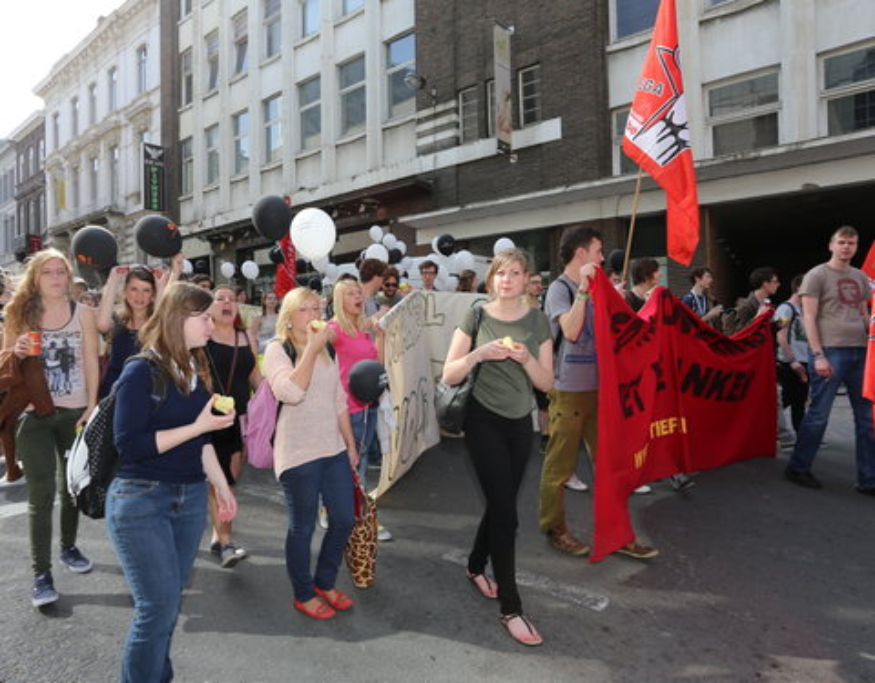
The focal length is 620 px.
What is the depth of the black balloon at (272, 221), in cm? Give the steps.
Opposite edges: (272, 194), (272, 241)
True size ≈ 31.3 cm
Size in pixels = 241 − 194 = 47 px
Depth = focal length × true size / size in pixels = 620 × 31.3 / 47 = 412.9 cm
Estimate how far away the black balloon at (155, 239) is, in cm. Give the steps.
Opposite edges: (134, 236), (181, 236)
True size ≈ 30.1 cm
Size in pixels = 181 − 134 = 47 px
Depth = focal length × true size / size in pixels = 620 × 30.1 / 47 = 397.1 cm
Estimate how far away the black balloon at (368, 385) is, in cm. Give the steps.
Opposite edges: (368, 359), (368, 405)
True size ≈ 20.5 cm
Size in pixels = 405 − 359 = 46 px
Depth = focal length × true size / size in pixels = 620 × 20.5 / 46 = 276.3 cm
